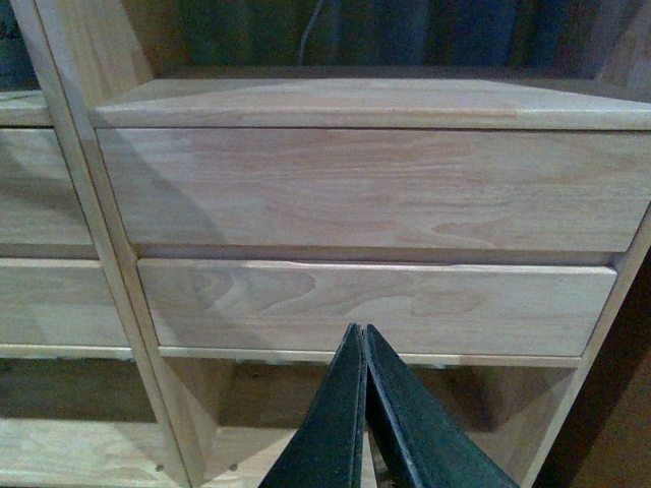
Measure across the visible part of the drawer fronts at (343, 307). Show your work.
Real size ~ 55.4 cm
Opposite edges: (149, 304), (599, 312)
Size in pixels = sqrt((599 - 149)**2 + (312 - 304)**2) = 450 px
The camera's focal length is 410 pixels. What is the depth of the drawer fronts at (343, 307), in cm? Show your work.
Distance = focal length * real size / size in pixels = 410 * 55.4 / 450 = 50.5 cm
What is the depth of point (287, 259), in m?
0.473
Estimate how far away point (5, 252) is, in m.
0.485
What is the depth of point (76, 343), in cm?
55.4
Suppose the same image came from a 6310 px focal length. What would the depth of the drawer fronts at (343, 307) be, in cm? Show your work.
Distance = focal length * real size / size in pixels = 6310 * 55.4 / 450 = 776.8 cm
